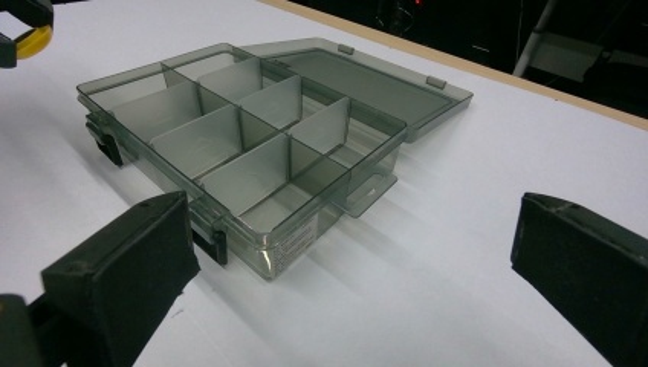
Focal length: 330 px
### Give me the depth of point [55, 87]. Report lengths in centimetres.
31 cm.

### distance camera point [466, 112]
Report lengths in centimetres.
32 cm.

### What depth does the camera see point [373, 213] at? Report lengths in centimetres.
22 cm.

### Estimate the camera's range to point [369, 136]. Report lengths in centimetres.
25 cm.

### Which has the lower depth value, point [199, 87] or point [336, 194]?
Point [336, 194].

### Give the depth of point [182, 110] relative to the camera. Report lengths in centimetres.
25 cm.

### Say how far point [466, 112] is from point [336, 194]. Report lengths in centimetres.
21 cm.

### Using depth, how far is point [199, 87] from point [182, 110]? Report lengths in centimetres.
2 cm.

